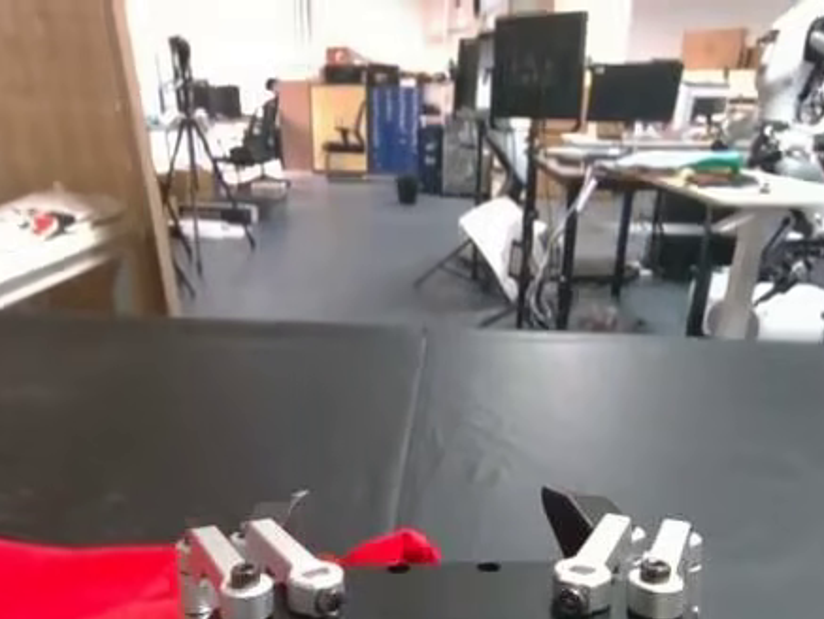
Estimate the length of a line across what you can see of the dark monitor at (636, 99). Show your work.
Actual size ≈ 31.9 cm
Opposite edges: (636, 63), (636, 121)
Size in the image = 121 - 63 = 58 px
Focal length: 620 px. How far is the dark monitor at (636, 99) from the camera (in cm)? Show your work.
Distance = focal length * actual size / size in the image = 620 * 31.9 / 58 = 341.0 cm
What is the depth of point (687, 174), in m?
1.614
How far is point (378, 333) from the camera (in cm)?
61.4
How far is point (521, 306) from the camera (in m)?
2.364
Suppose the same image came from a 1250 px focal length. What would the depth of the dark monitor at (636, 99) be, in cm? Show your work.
Distance = focal length * actual size / size in the image = 1250 * 31.9 / 58 = 687.5 cm
